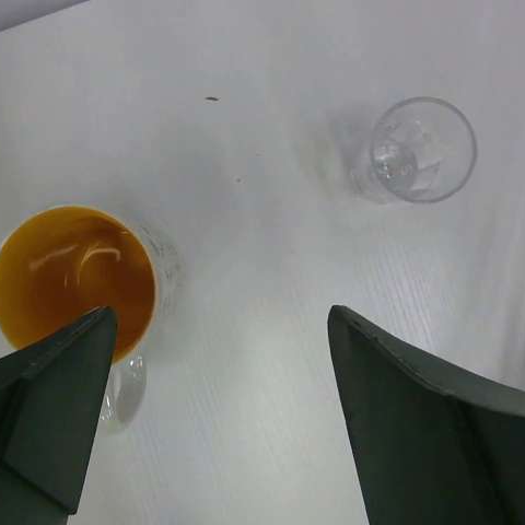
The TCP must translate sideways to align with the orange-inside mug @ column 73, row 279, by 11.0 centimetres to the left.
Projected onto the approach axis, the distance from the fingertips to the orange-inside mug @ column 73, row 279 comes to 11.3 centimetres.
